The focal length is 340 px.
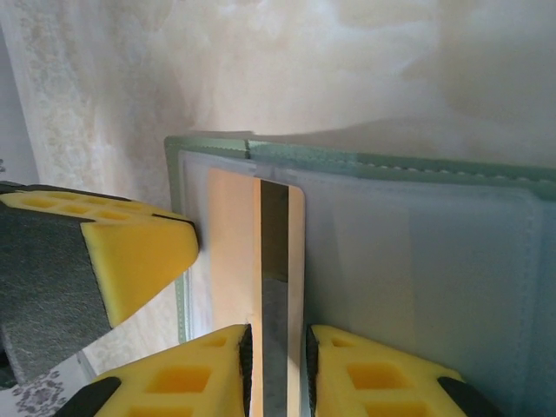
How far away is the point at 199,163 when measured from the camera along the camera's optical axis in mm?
133

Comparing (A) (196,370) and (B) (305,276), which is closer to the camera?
(A) (196,370)

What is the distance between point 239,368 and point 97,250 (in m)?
0.057

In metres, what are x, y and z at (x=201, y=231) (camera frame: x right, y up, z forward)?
(-0.031, -0.008, 0.139)

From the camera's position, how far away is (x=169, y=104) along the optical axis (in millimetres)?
145

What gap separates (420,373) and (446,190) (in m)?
0.035

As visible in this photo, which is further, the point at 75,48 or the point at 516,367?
the point at 75,48

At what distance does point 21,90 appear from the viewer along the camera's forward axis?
0.444 meters

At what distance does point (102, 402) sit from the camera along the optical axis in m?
0.057

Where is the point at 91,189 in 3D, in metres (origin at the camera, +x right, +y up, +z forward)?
(-0.154, 0.019, 0.280)

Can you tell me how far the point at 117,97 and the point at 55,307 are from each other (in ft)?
0.423

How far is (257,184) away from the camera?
0.101m

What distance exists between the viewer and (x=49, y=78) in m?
0.307

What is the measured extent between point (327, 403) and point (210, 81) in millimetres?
104

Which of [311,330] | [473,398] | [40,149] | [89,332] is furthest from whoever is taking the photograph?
[40,149]

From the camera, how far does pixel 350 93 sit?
7.8 cm

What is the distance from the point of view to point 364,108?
76mm
